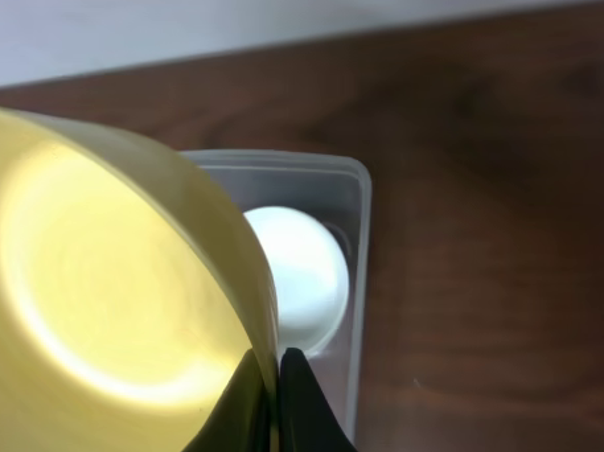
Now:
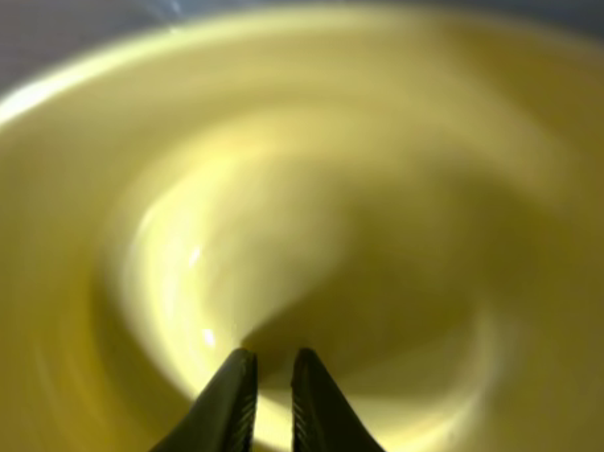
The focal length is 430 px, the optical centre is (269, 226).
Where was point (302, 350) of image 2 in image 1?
on the gripper
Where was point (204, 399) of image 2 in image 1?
on the gripper
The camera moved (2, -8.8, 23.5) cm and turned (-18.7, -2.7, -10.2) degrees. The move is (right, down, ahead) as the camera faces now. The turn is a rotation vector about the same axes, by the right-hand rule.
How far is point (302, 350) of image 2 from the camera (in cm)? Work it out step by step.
Match in image 1: it moves with the camera, so can't triangulate
Depth by eye ≈ 10.8 cm
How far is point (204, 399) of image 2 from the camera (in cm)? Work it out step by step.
Match in image 1: it moves with the camera, so can't triangulate
Depth by eye ≈ 7.3 cm
